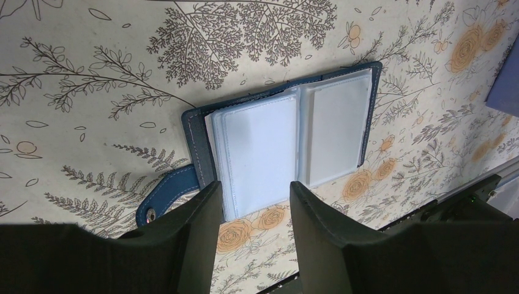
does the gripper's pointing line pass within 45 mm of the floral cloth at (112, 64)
no

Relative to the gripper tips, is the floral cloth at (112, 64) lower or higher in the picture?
higher

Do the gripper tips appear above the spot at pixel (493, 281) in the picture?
yes

